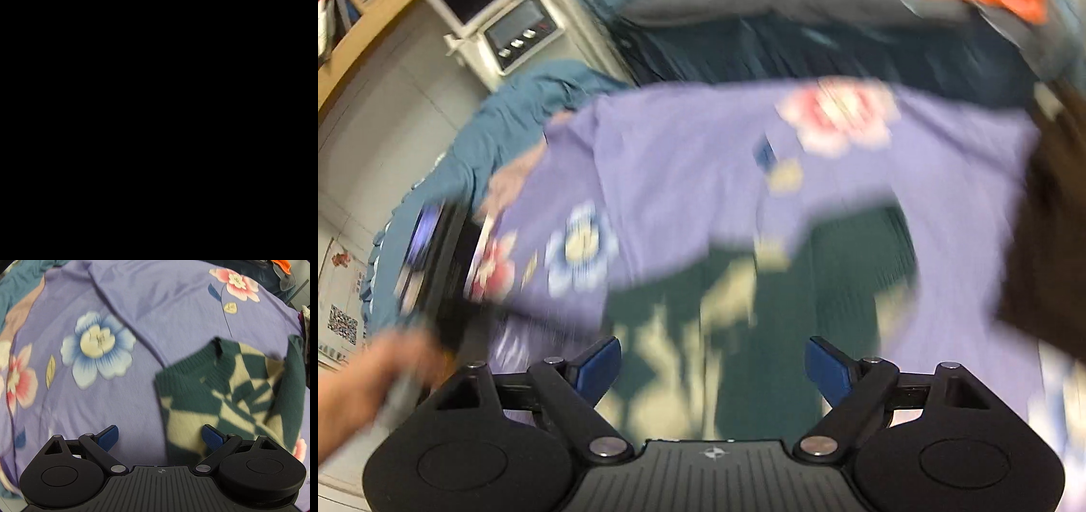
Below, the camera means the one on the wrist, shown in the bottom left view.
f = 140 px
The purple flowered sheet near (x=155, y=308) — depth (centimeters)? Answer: From the viewpoint of this photo, the purple flowered sheet near (x=155, y=308) is 22.8 cm away.
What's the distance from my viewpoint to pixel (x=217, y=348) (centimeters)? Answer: Along the camera's viewing axis, pixel (x=217, y=348) is 21.8 cm out.
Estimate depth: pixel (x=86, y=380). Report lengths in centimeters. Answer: Seen from the camera, pixel (x=86, y=380) lies at a depth of 19.9 cm.
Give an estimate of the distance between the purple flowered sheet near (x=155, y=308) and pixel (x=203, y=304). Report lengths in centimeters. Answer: The distance from the purple flowered sheet near (x=155, y=308) to pixel (x=203, y=304) is 9.9 cm.
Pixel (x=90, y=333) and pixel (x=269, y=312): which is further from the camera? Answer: Ranking pixel (x=90, y=333) and pixel (x=269, y=312) by depth, the farther comes out as pixel (x=269, y=312).
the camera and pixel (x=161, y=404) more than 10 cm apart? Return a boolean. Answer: True
